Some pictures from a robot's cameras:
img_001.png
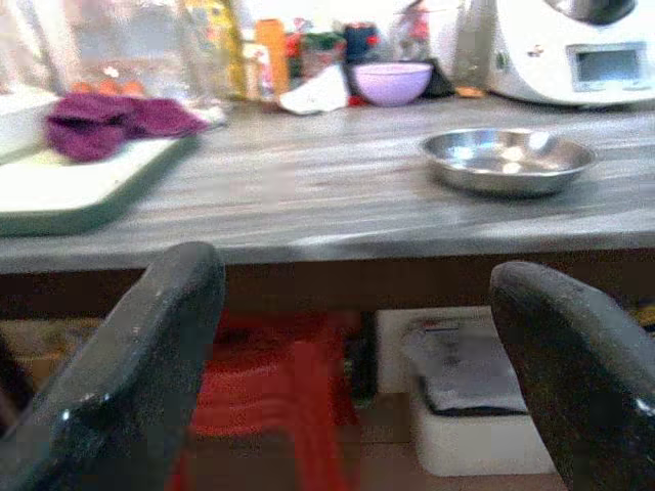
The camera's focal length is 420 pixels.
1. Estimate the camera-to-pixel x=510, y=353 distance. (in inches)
~3.7 in.
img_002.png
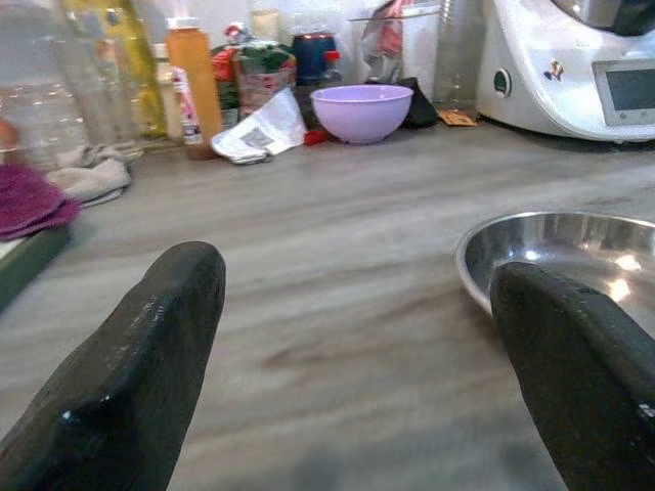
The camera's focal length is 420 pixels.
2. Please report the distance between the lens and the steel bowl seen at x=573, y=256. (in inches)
~10.2 in.
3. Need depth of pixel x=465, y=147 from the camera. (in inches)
~21.3 in.
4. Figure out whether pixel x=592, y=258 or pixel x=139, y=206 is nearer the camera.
Pixel x=592, y=258.
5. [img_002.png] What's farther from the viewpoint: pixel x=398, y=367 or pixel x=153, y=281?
Pixel x=398, y=367.
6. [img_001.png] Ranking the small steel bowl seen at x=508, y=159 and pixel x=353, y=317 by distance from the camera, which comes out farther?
Pixel x=353, y=317.
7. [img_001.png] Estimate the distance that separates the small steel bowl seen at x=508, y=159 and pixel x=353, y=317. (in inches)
~24.8 in.
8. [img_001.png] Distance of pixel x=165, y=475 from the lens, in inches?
~2.8 in.
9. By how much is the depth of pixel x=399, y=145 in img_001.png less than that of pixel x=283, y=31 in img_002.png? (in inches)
4.6 in.
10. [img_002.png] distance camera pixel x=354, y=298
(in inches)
~10.2 in.
